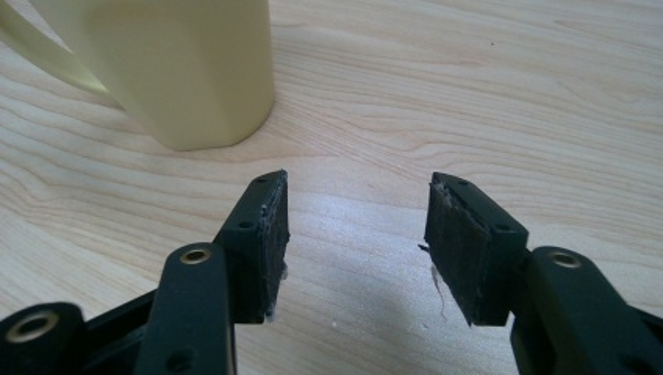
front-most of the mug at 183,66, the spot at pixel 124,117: The mug at 183,66.
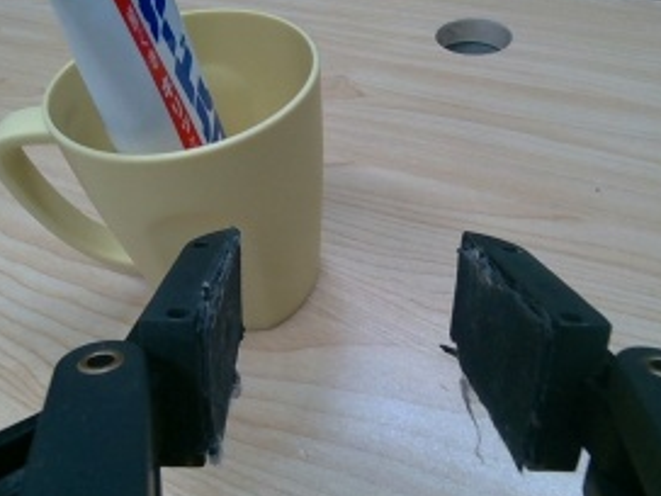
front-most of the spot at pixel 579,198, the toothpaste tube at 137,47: The toothpaste tube at 137,47.
